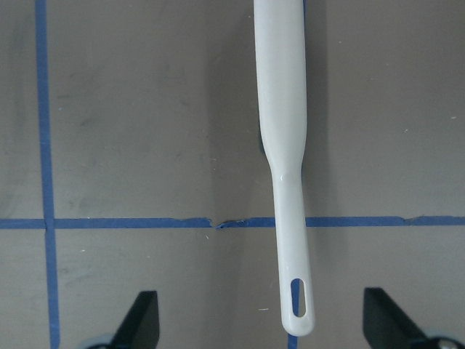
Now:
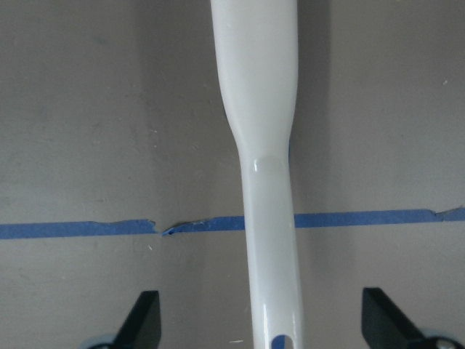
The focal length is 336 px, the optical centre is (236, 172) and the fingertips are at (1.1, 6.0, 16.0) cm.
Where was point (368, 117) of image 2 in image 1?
[354, 152]
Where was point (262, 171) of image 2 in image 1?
[286, 183]
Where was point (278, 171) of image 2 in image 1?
[296, 186]
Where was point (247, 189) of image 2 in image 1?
[277, 196]
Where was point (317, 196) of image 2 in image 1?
[321, 205]
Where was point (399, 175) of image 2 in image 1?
[377, 192]
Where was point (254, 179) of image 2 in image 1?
[282, 188]
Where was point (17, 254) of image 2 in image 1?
[119, 239]
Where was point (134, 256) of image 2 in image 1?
[196, 243]
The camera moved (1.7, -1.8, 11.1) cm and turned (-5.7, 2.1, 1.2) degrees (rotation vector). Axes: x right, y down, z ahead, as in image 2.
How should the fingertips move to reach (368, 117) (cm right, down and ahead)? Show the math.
In image 1: (354, 152)
Lens distortion: small
Corrected for the turn = (354, 152) rotated by (5.7, -2.1, -1.2) degrees = (341, 116)
Shift in x = 341 - 368 = -27 px
Pixels from centre = 341 - 236 = 105 px
Depth = (focal length × move right - pixels from centre × move ahead) / shift = (336 × 1.7 - 105 × 11.1) / (-27) = (571.2 - 1165.5) / (-27) = -594.3 / (-27) = 22.0 cm
Right of the camera = (x - centre x) × depth / focal length = (368 - 236) × 22.0 / 336 = 8.6 cm
Down from the camera = (y - centre y) × depth / focal length = (117 - 172) × 22.0 / 336 = -3.6 cm
From the fingertips = (right, down, depth) - fingertips = (8.6, -3.6, 22.0) - (1.1, 6.0, 16.0) = (7.5, -9.6, 6.0) cm
If I closed now, would that point be between the fingertips? no
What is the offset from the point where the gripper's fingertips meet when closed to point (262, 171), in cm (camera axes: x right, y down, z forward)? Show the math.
In image 1: (286, 183)
Lens distortion: small
Corrected for the turn = (286, 183) rotated by (5.7, -2.1, -1.2) degrees = (273, 149)
Shift in y = 149 - 171 = -22 px
Pixels from centre = 149 - 172 = -23 px
Depth = (focal length × move down - pixels from centre × move ahead) / shift = (336 × (-1.8) - (-23) × 11.1) / (-22) = (-604.8 - (-255.3)) / (-22) = -349.5 / (-22) = 15.9 cm
Right of the camera = (x - centre x) × depth / focal length = (262 - 236) × 15.9 / 336 = 1.2 cm
Down from the camera = (y - centre y) × depth / focal length = (171 - 172) × 15.9 / 336 = 0.0 cm
From the fingertips = (right, down, depth) - fingertips = (1.2, 0.0, 15.9) - (1.1, 6.0, 16.0) = (0.1, -6.0, -0.1) cm
If I closed now, would that point be between the fingertips? no
